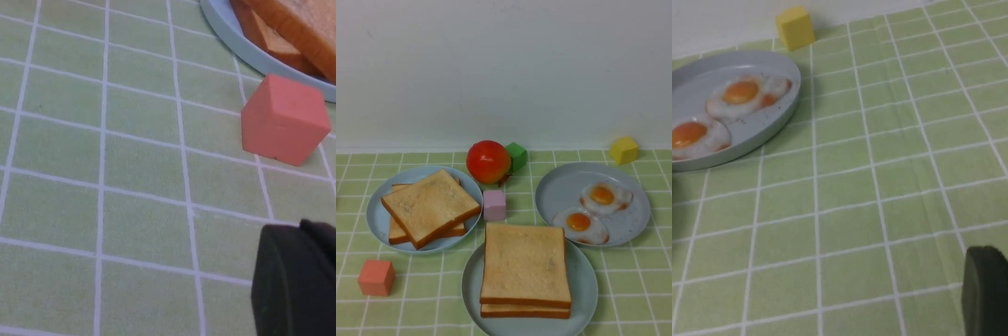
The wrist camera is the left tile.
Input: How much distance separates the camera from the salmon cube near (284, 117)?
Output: 29.3 centimetres
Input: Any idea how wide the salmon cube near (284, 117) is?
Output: 5.0 centimetres
